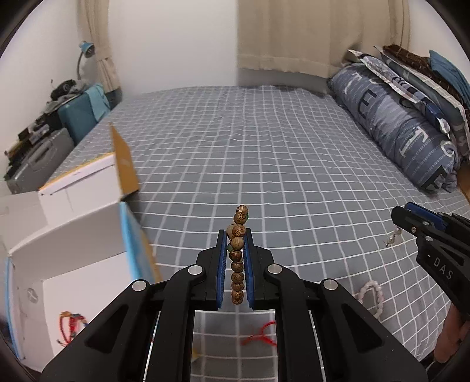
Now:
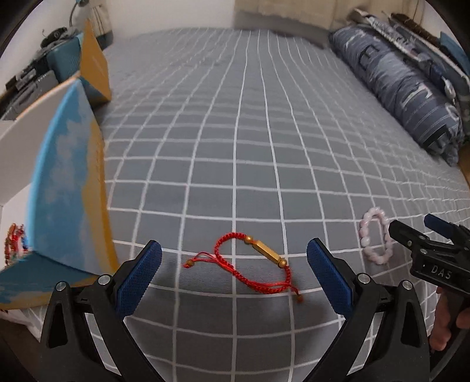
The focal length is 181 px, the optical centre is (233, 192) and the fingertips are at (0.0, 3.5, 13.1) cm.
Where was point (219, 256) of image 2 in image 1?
[264, 335]
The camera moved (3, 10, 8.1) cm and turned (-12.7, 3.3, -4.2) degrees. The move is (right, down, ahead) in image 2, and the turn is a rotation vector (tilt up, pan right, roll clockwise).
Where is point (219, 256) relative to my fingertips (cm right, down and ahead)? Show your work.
Match in image 1: (264, 335)
Lens distortion: too large to triangulate
Estimated depth ≈ 15.4 cm
Right of the camera ≈ -1.3 cm
Down from the camera ≈ 5.6 cm
From the fingertips = (right, down, depth) - fingertips = (-1.3, 5.6, 15.4) - (0.0, 3.5, 13.1) = (-1.3, 2.1, 2.3) cm
Is that point where the fingertips would close? no
